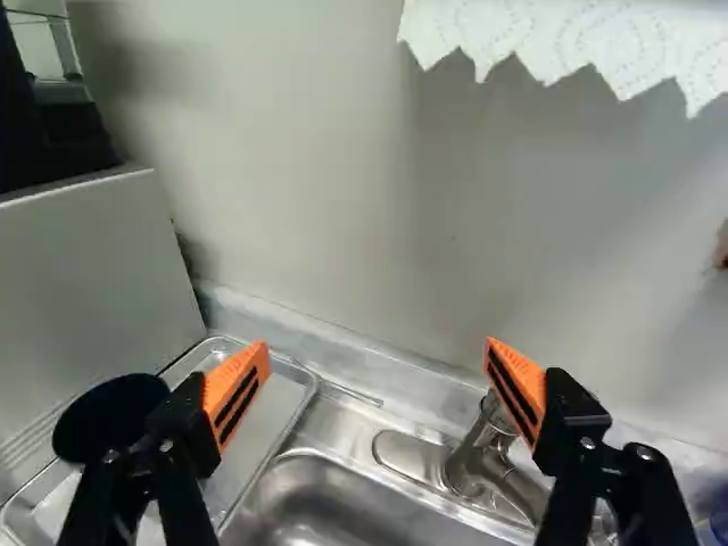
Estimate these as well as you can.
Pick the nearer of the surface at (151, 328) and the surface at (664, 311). The surface at (664, 311).
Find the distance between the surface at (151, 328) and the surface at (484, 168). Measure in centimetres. 49.5 cm.
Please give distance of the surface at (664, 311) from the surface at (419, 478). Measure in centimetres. 35.9 cm.
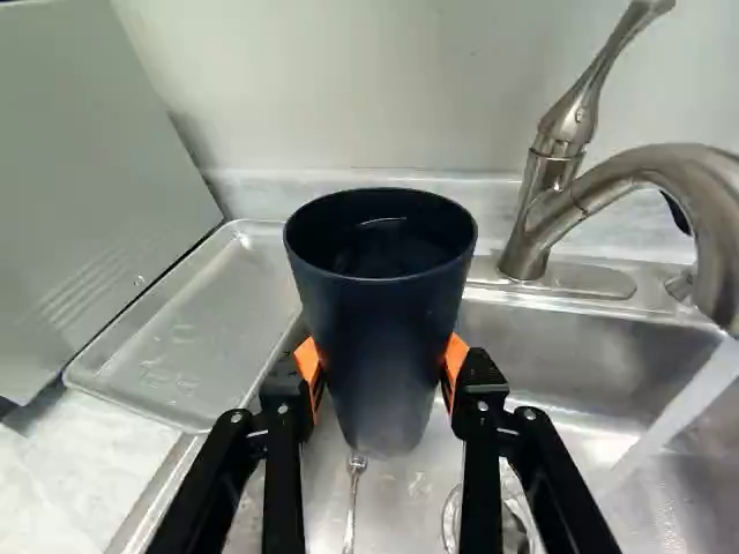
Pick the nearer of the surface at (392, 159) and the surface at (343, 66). The surface at (343, 66).
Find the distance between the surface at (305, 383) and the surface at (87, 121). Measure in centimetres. 39.3 cm.
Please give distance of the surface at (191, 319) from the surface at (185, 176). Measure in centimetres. 21.6 cm.
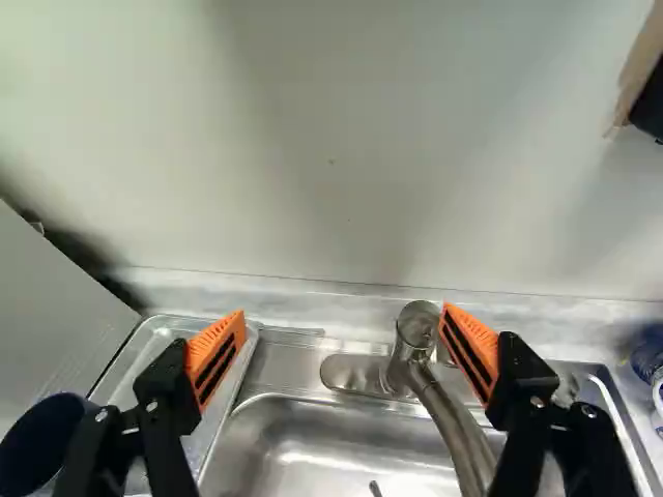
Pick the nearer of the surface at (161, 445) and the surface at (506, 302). The surface at (161, 445).
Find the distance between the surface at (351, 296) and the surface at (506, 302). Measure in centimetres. 23.0 cm.
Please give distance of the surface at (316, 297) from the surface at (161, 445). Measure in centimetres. 32.5 cm.
